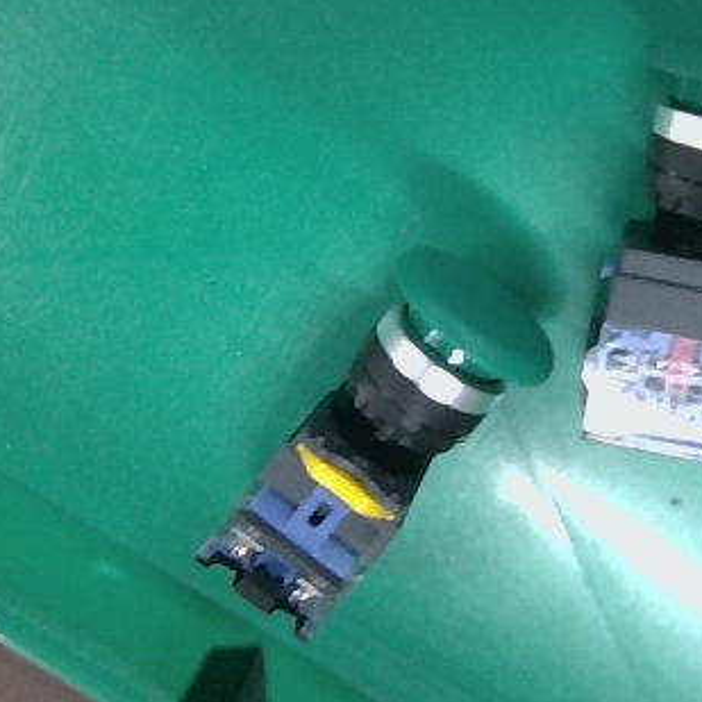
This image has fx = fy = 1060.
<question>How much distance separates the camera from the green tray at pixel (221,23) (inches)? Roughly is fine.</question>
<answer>About 9 inches.</answer>
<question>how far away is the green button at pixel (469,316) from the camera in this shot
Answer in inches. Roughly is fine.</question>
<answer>8 inches or so.</answer>
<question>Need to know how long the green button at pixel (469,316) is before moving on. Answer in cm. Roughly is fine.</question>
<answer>I'd say 4 centimeters.</answer>
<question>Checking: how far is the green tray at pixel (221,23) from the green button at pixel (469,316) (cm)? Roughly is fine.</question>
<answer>Close to 8 centimeters.</answer>
